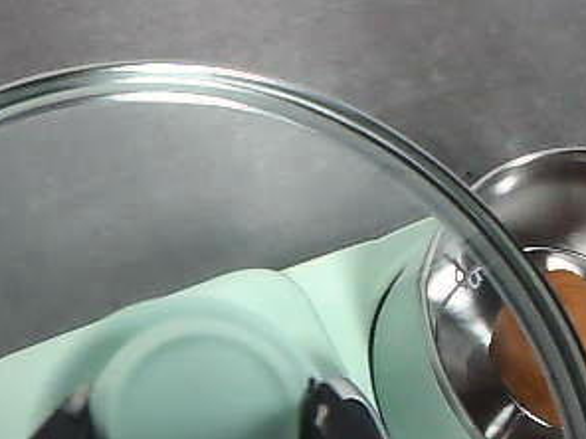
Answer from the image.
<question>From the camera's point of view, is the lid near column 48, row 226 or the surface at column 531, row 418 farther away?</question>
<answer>The lid near column 48, row 226.</answer>
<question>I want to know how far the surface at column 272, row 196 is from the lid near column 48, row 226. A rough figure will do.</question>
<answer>Roughly 129 millimeters.</answer>
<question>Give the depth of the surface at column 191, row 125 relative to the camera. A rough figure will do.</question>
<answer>Roughly 529 millimeters.</answer>
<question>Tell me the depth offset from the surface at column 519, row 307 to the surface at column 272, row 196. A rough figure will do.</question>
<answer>Roughly 345 millimeters.</answer>
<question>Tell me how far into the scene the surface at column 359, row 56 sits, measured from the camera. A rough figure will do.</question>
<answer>Roughly 572 millimeters.</answer>
